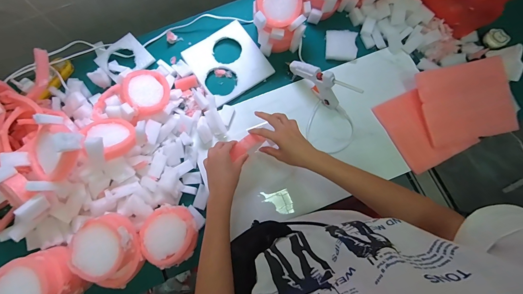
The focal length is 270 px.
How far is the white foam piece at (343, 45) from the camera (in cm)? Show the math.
Edges: (325, 48), (357, 48)
Real size ≈ 8.3 cm
Size in pixels = 357 - 325 = 32 px
Depth = focal length * real size / size in pixels = 270 * 8.3 / 32 = 70.0 cm
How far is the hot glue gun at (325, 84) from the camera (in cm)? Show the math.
Edges: (288, 65), (363, 92)
Real size ≈ 18.2 cm
Size in pixels = sqrt((363 - 288)^2 + (92 - 65)^2) = 80 px
Depth = focal length * real size / size in pixels = 270 * 18.2 / 80 = 61.4 cm
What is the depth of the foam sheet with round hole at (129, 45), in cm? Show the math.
Edges: (107, 74), (142, 45)
Real size ≈ 11.7 cm
Size in pixels = sqrt((142 - 107)^2 + (74 - 45)^2) = 45 px
Depth = focal length * real size / size in pixels = 270 * 11.7 / 45 = 70.2 cm
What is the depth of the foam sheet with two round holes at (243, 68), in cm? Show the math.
Edges: (209, 35), (246, 90)
Real size ≈ 16.9 cm
Size in pixels = sqrt((246 - 209)^2 + (90 - 35)^2) = 66 px
Depth = focal length * real size / size in pixels = 270 * 16.9 / 66 = 69.1 cm
